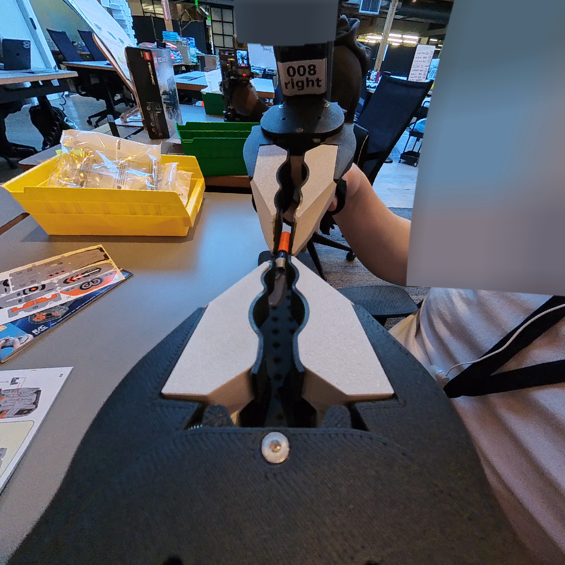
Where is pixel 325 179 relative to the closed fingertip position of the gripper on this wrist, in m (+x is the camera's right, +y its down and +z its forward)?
(0.032, -0.060, 0.019)

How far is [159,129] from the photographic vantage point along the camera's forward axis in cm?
92.5

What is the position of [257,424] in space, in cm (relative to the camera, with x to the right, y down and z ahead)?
(-2.6, 14.7, 24.6)

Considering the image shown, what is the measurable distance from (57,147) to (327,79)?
100.4cm

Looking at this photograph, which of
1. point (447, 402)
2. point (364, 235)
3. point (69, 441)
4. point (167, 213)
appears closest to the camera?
point (447, 402)

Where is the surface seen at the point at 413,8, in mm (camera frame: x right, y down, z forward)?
(2705, -5637, 4880)

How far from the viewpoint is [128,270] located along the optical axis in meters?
0.42

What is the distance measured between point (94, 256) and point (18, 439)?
0.30 metres

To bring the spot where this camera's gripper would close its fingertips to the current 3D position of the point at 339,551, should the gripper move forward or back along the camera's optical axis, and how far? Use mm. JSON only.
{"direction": "back", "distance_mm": 115}

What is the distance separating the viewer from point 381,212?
317mm

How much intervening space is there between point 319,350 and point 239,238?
0.47 metres

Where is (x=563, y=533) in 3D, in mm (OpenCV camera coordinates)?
(211, 189, 178)

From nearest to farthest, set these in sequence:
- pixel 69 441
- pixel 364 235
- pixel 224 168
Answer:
pixel 69 441 → pixel 364 235 → pixel 224 168

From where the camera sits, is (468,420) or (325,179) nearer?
(325,179)

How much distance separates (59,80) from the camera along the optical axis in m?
2.20

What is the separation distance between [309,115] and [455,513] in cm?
24.6

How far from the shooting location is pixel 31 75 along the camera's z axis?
6.072 ft

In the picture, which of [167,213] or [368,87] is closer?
[167,213]

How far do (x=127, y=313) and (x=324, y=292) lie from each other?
0.35m

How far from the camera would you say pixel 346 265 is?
1665 millimetres

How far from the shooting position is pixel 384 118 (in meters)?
1.08

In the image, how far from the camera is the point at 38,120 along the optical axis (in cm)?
237.3

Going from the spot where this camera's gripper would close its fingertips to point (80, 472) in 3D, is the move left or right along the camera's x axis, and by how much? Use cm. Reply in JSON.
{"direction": "left", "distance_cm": 4.2}

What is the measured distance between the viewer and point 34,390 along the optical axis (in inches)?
10.35

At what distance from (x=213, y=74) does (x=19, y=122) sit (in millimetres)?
3895

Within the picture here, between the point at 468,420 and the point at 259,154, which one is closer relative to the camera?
the point at 259,154

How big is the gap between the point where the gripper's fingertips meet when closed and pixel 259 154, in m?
0.10
